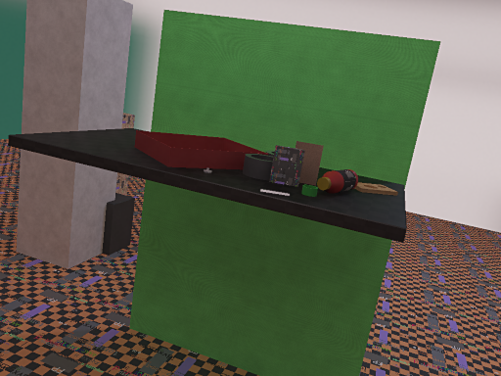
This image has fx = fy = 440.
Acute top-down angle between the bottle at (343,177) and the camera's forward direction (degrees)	35
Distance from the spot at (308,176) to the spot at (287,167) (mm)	90
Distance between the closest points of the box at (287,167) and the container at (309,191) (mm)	48
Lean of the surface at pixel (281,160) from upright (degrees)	0
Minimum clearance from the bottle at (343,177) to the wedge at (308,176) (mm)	33
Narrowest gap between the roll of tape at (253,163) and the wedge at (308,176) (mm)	19
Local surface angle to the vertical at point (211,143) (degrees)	0
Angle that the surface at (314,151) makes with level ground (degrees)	90
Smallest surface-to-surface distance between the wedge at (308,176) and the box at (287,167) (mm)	49
